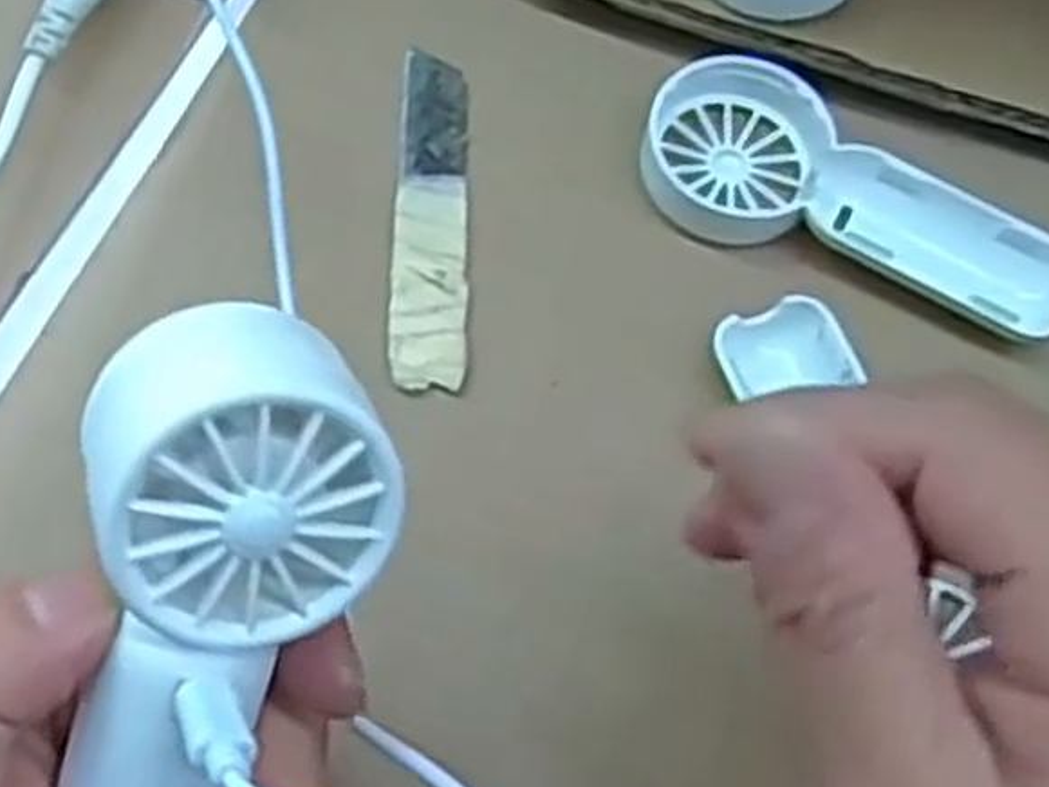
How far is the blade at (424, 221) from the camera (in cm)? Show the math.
Opposite edges: (428, 52), (428, 390)
True size ≈ 8.8 cm
Size in the image = 390 − 52 = 338 px
Focal length ≈ 1410 px
Distance = focal length × true size / size in the image = 1410 × 8.8 / 338 = 36.7 cm
